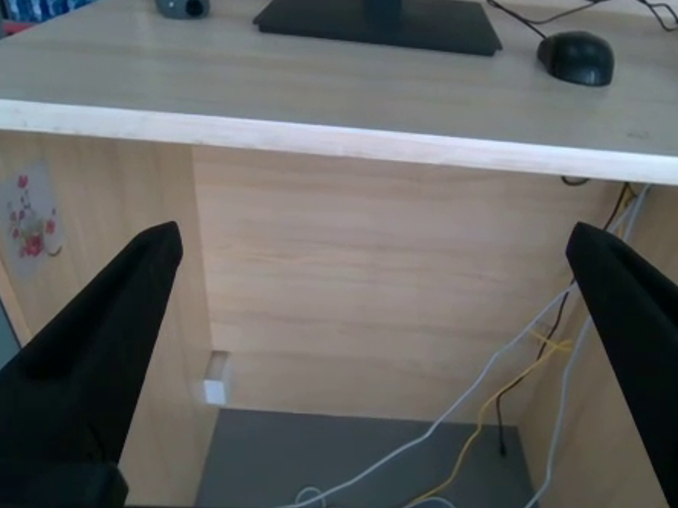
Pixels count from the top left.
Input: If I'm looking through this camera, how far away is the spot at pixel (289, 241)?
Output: About 90.8 centimeters
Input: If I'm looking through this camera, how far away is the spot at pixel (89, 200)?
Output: About 48.3 centimeters
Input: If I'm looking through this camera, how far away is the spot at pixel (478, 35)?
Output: About 47.4 centimeters
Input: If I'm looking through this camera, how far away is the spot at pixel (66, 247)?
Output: About 45.0 centimeters
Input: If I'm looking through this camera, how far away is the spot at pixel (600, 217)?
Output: About 85.9 centimeters
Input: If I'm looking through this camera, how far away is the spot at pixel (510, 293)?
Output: About 97.1 centimeters
